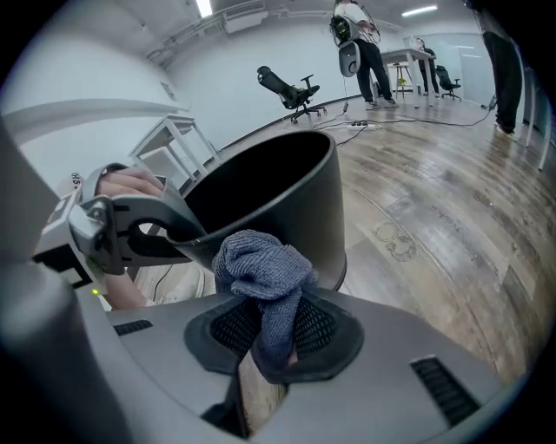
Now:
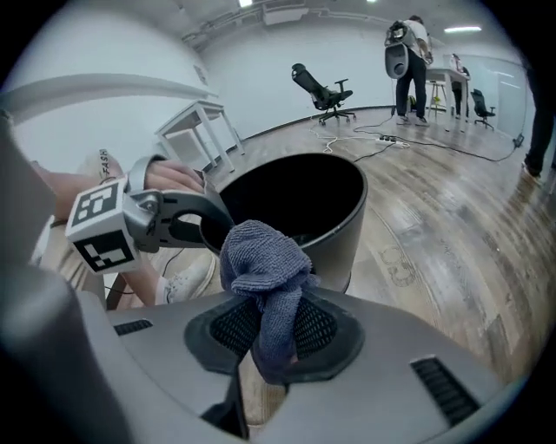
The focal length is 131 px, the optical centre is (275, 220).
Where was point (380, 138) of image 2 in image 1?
[352, 124]
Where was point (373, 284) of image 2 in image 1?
[374, 266]
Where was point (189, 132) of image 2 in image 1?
[163, 150]
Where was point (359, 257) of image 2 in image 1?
[351, 240]
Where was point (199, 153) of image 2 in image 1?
[176, 169]
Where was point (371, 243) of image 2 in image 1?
[361, 223]
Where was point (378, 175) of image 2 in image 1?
[356, 158]
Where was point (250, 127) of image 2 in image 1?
[224, 136]
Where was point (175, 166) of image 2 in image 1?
[135, 173]
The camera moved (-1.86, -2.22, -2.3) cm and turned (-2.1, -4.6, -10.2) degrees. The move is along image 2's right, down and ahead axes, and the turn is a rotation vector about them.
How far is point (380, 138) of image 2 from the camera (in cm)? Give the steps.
In image 1: (352, 124)
Lens distortion: too large to triangulate
Depth ≈ 70.4 cm
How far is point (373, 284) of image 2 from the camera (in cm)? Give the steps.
In image 1: (374, 266)
Lens distortion: too large to triangulate
Depth ≈ 23.6 cm
